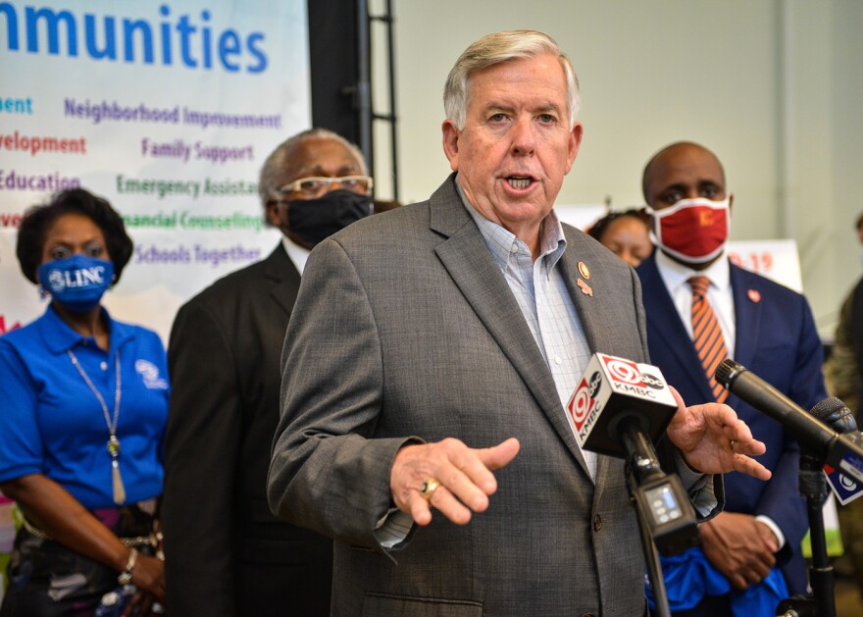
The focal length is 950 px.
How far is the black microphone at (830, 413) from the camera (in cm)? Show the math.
Edge pixels: (816, 403), (857, 430)
Actual size parallel to the image plane ≈ 8.8 cm
Size in the image = √((857 - 816)² + (430 - 403)²) = 49 px
Depth = focal length · actual size / size in the image = 950 · 8.8 / 49 = 170.6 cm
